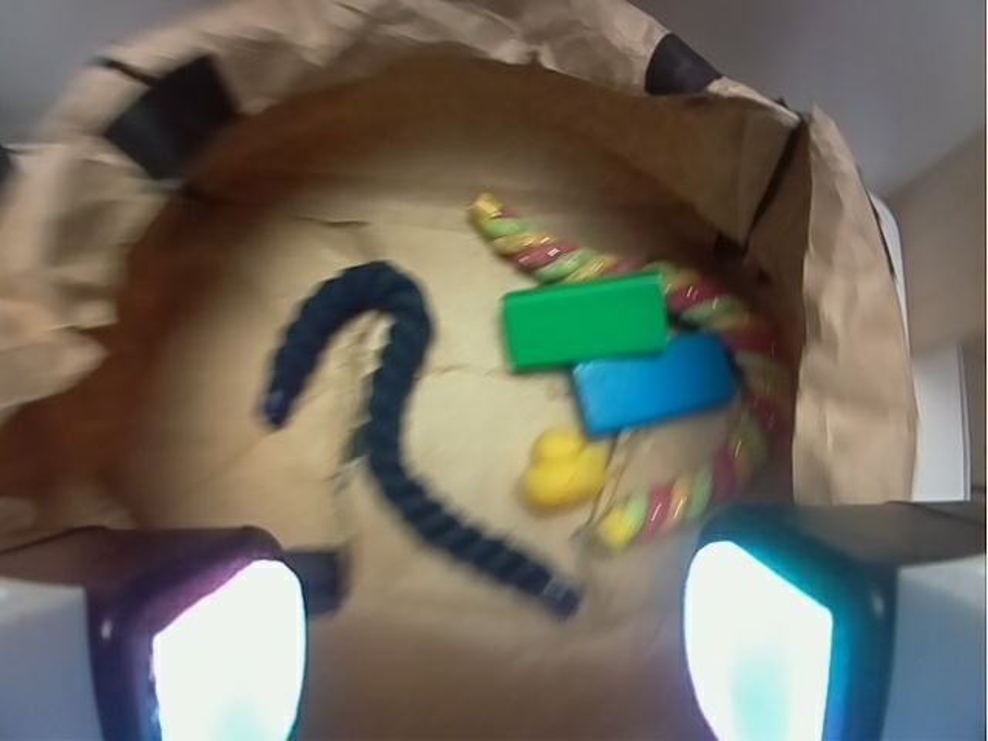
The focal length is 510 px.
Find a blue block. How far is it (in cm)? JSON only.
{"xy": [656, 382], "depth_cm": 21.0}
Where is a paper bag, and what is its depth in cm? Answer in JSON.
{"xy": [186, 372], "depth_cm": 22.4}
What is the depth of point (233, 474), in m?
0.22
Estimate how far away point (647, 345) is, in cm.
20.8
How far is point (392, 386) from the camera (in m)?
0.22
